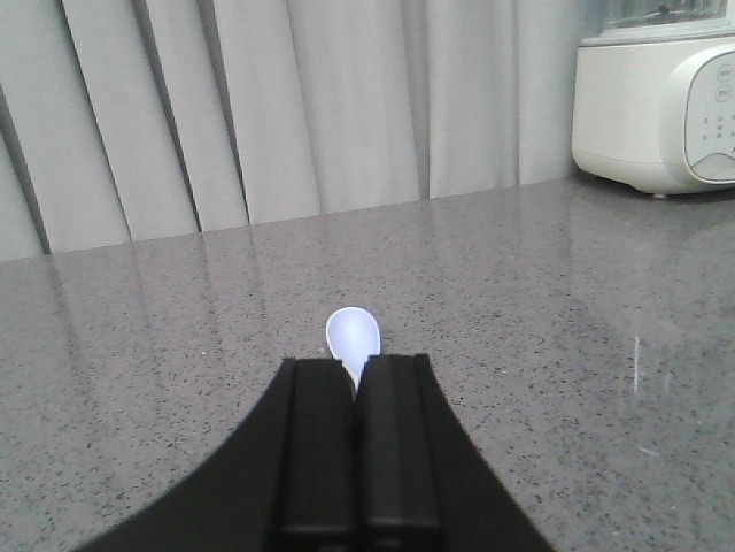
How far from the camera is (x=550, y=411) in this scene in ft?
1.029

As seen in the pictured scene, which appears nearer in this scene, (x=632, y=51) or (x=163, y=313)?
(x=163, y=313)

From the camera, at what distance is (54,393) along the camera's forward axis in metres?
0.391

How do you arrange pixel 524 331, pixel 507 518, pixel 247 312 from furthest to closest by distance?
1. pixel 247 312
2. pixel 524 331
3. pixel 507 518

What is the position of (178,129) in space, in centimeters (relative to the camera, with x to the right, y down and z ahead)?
(-20.1, -14.3, 66.3)

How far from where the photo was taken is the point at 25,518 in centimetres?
28.3

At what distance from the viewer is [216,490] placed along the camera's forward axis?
0.237 ft

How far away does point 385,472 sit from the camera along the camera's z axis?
0.259ft

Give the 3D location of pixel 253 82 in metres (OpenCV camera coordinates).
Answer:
(-0.114, -0.198, 0.663)

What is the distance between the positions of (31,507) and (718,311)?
1.429 feet

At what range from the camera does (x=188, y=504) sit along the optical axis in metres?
0.069

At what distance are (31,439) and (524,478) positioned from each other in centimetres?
28.3

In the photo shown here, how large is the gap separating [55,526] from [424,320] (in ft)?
0.858

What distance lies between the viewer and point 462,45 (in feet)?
2.263

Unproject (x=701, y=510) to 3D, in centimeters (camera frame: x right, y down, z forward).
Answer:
(14.9, 10.9, 24.2)

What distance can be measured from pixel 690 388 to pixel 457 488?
30.5 centimetres

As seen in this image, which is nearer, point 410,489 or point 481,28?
point 410,489

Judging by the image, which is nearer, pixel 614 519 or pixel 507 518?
pixel 507 518

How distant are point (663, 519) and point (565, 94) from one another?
23.21 inches

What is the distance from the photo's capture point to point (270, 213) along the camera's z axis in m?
0.717

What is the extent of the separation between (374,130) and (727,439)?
20.46 inches

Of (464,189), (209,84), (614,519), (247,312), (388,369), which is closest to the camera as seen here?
(388,369)

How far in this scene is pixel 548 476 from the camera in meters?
0.270
